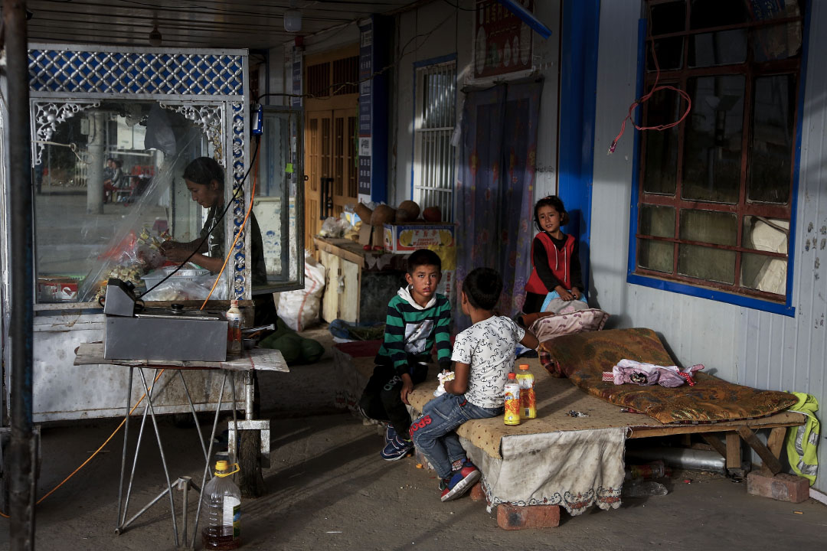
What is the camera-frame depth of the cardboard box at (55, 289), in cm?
486.7
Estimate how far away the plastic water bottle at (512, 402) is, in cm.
451.6
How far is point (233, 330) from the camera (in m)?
4.492
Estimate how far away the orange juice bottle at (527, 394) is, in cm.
468.4
